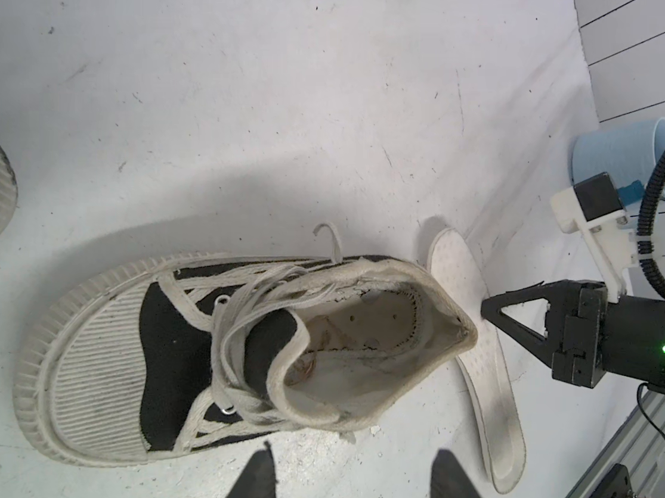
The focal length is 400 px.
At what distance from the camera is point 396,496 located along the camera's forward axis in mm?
313

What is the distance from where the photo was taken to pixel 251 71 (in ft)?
0.872

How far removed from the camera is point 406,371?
0.801 feet

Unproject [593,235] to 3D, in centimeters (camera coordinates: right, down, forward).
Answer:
(20.0, -1.0, 30.3)

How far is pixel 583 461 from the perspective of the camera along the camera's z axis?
0.463 meters

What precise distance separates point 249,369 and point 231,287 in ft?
0.149

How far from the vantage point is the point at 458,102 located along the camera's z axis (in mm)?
378

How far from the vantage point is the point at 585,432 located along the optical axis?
0.468 m

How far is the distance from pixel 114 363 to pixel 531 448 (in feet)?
1.322

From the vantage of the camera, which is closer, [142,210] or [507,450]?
[142,210]

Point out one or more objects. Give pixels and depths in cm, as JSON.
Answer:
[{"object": "shoe", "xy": [87, 366], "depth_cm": 17.8}]

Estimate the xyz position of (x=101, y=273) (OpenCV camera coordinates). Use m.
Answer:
(-0.114, 0.011, 0.202)

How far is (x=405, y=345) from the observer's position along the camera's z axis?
28.9cm

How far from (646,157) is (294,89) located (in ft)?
1.233

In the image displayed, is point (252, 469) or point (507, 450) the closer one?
point (252, 469)

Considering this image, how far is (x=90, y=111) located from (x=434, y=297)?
21.9 cm

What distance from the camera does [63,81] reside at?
20.9cm

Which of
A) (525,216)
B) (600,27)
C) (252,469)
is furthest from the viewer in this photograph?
(600,27)
